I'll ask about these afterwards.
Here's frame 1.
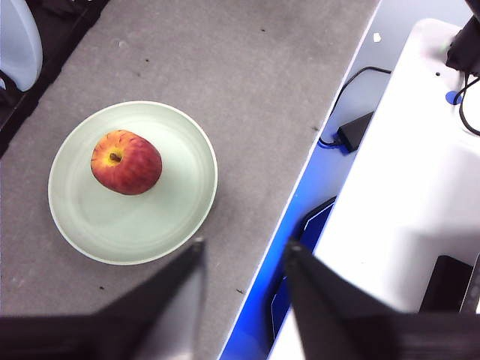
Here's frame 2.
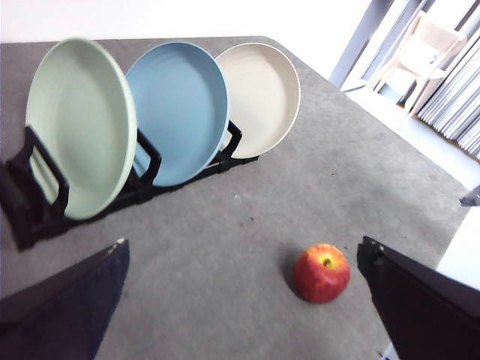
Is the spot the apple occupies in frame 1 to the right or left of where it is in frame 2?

left

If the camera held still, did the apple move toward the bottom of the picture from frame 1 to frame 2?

yes

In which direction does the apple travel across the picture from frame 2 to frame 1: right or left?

left

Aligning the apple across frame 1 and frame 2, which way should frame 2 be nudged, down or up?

up

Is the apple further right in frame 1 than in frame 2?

no

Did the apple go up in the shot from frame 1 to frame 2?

no

